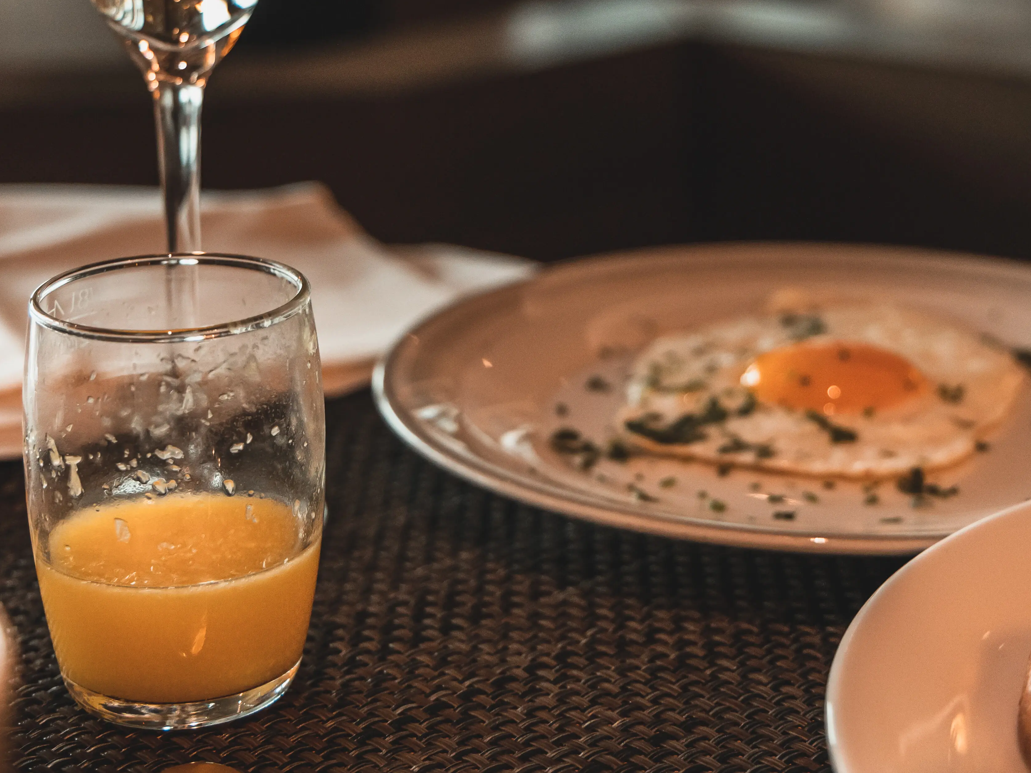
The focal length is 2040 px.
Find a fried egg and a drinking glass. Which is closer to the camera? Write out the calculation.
Fried egg: at (821, 391), depth: about 60.6 cm
Drinking glass: at (174, 482), depth: about 42.2 cm
Depths: 42.2 < 60.6
Answer: drinking glass
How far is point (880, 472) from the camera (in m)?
0.536
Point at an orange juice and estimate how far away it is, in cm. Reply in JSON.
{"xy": [178, 596], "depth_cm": 41.0}
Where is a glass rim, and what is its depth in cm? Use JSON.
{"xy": [181, 332], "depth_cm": 39.7}
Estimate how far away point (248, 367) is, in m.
0.413
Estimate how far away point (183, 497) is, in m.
0.422
